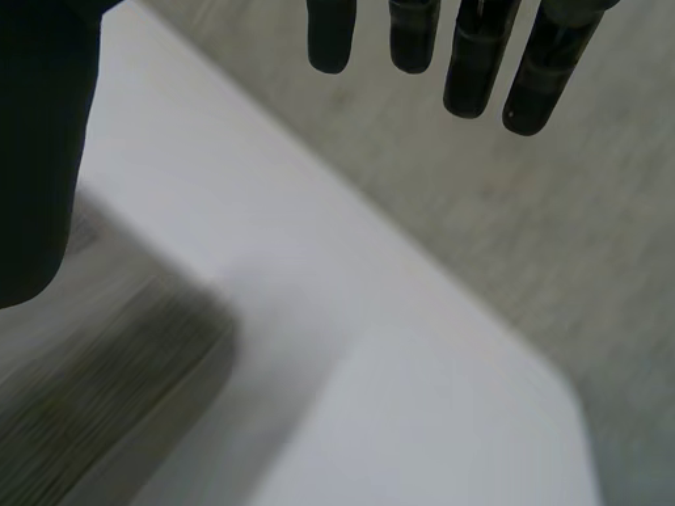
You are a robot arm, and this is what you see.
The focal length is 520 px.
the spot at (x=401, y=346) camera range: 18 in.
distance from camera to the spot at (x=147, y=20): 24 in.
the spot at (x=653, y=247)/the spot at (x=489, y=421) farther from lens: The spot at (x=653, y=247).
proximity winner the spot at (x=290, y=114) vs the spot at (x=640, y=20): The spot at (x=640, y=20).
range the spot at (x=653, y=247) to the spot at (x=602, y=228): 2 in.
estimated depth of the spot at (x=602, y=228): 23 in.
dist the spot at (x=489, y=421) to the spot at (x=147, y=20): 23 in.
